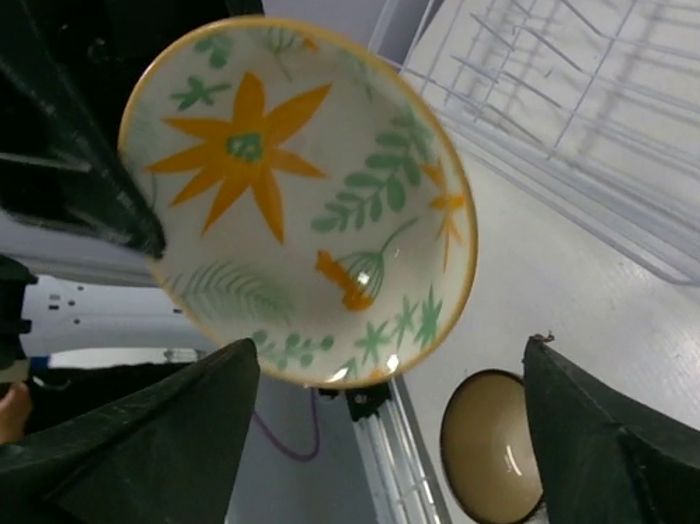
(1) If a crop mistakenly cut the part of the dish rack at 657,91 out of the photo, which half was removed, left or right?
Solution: Right
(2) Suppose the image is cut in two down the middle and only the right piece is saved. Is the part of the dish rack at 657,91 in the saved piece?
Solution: Yes
